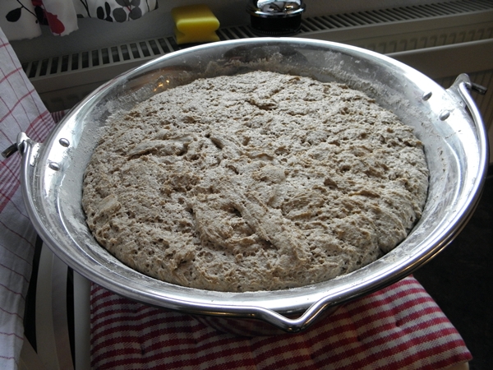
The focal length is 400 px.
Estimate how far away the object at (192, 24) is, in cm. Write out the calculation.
Opposite edges: (174, 24), (219, 24)
Physical size ~ 8.0 cm
Apparent size = 219 - 174 = 45 px
Distance from the camera = focal length * physical size / apparent size = 400 * 8.0 / 45 = 71.1 cm
